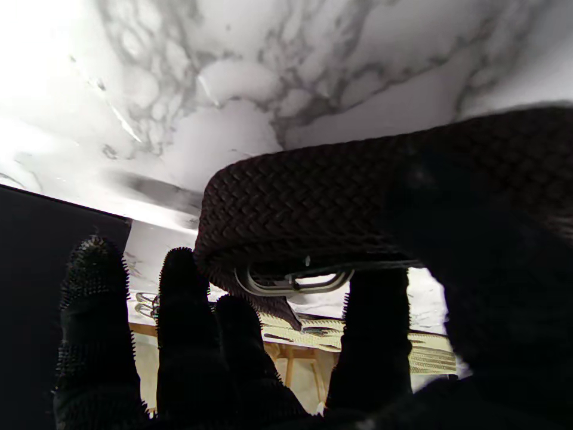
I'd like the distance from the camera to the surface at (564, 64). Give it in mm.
Maybe 80 millimeters.
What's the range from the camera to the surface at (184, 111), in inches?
I'd say 3.8 inches.
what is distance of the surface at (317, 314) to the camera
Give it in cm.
The camera is 33.9 centimeters from the surface at (317, 314).
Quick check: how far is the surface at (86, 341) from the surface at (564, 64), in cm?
Around 14.8 centimeters, point to point.
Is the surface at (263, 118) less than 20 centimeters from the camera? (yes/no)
Yes
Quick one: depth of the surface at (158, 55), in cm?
Its depth is about 8.0 centimeters.
